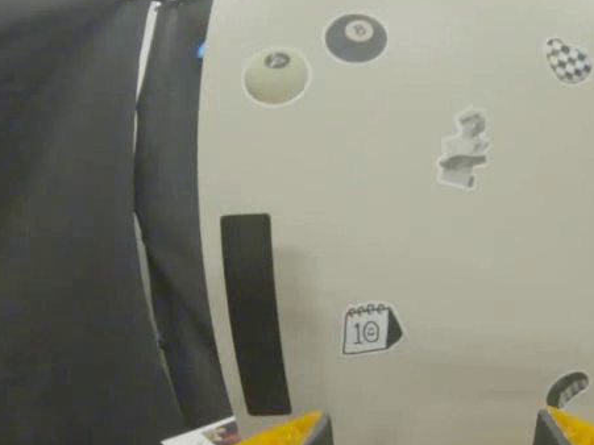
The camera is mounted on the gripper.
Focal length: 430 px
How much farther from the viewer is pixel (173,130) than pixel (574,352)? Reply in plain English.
Seen from the camera, pixel (173,130) lies further off than pixel (574,352) by about 88.1 cm.
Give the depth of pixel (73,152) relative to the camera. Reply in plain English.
Measured from the camera, pixel (73,152) is 107.8 cm away.
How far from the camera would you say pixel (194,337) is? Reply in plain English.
The depth at pixel (194,337) is 110.5 cm.
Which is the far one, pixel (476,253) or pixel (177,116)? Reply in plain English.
When pixel (476,253) and pixel (177,116) are compared by camera distance, the farther is pixel (177,116).
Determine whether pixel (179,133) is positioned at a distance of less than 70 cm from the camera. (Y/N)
N.
